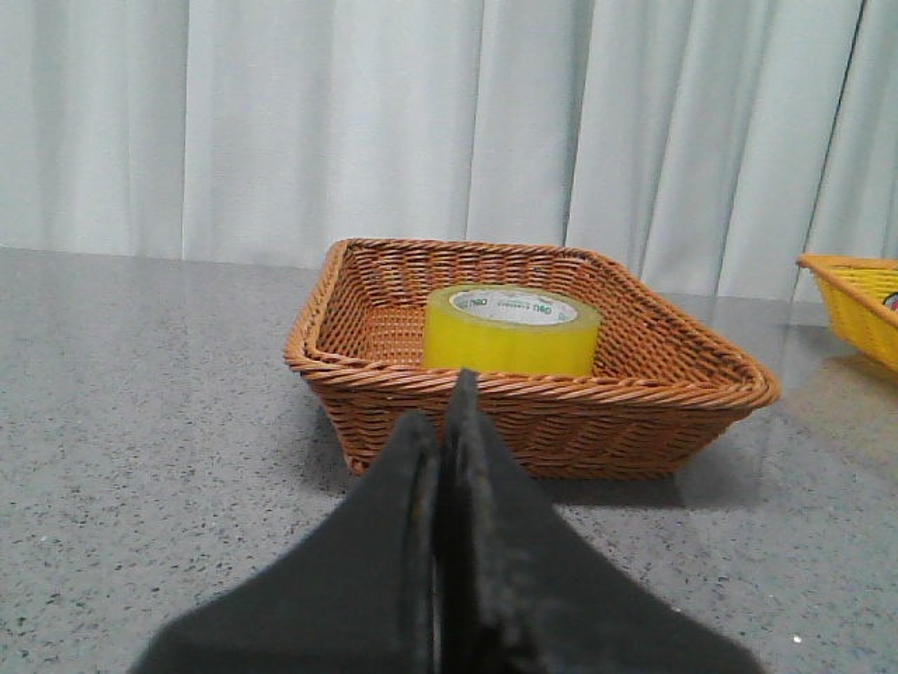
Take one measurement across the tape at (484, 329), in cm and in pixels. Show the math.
Physical span: about 10.3 cm
Opposite edges: (426, 325), (597, 333)
Span in the image = sqrt((597 - 426)^2 + (333 - 325)^2) = 171 px
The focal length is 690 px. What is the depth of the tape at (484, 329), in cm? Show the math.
Depth = focal length * physical span / span in the image = 690 * 10.3 / 171 = 41.6 cm
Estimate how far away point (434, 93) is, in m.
0.738
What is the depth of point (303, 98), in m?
0.736
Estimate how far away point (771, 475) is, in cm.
38.3
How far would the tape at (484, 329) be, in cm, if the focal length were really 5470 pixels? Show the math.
Depth = focal length * physical span / span in the image = 5470 * 10.3 / 171 = 329.5 cm
